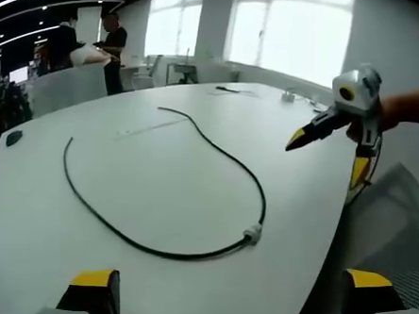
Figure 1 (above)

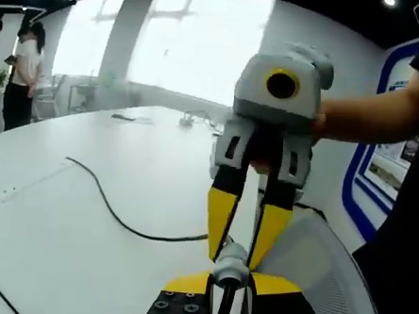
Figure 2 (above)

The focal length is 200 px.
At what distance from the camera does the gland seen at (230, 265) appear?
0.104 m
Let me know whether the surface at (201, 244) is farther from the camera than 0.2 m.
yes
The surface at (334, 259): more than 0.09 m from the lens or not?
yes
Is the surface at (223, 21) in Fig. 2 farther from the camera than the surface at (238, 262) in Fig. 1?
yes
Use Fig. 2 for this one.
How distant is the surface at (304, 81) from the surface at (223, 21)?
2.665 m
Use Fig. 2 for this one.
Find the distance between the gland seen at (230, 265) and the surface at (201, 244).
0.311 m
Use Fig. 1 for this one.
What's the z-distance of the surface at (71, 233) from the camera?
0.245 m
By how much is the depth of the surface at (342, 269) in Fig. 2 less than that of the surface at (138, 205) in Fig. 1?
0.124 m
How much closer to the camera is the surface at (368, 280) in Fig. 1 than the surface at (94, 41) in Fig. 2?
2.700 m
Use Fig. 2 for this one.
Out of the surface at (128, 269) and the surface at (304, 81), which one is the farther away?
the surface at (128, 269)
